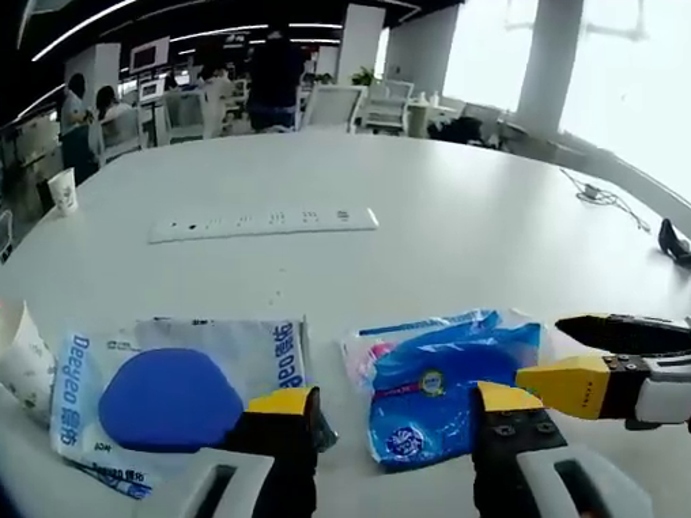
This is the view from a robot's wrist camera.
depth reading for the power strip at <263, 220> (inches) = 13.8
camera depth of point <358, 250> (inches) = 12.1
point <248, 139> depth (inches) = 29.4
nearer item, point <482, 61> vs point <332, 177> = point <332, 177>
